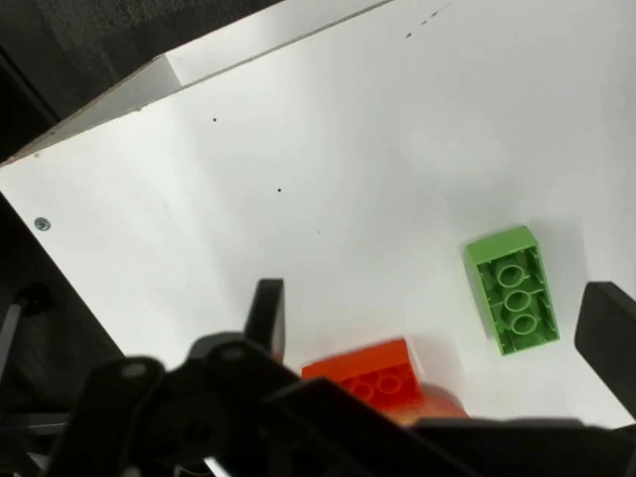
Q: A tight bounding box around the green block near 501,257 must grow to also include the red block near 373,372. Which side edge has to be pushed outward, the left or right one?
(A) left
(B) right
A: A
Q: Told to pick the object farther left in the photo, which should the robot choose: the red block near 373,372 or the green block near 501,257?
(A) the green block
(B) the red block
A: B
